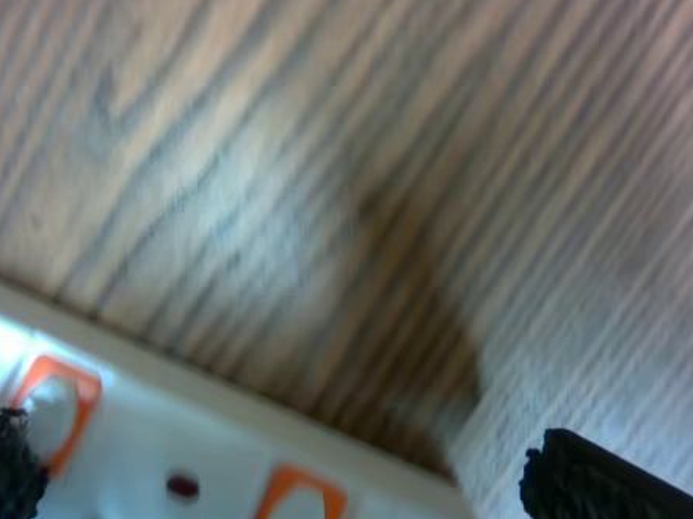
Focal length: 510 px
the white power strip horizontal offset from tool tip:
left by 1.8 centimeters
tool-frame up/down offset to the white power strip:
down by 0.6 centimeters
